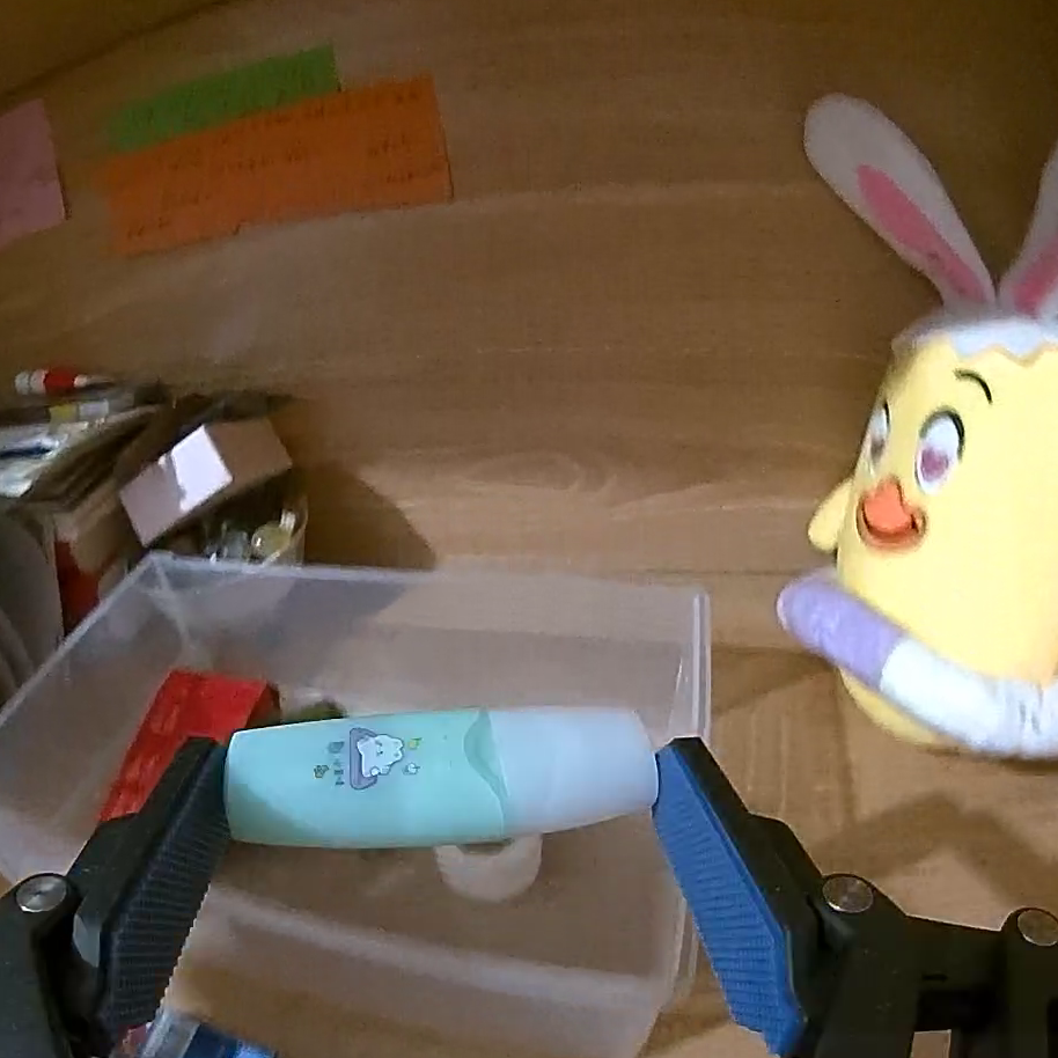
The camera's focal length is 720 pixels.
Can you tell me whether the chick or the marker is closer to the camera? Answer: the marker
Measure the width of the marker from the image. A rough figure will do. Answer: about 2 cm
How far apart, point to point, are the marker at (441, 778) and the chick at (996, 543)? A rough figure will do. Answer: about 21 cm
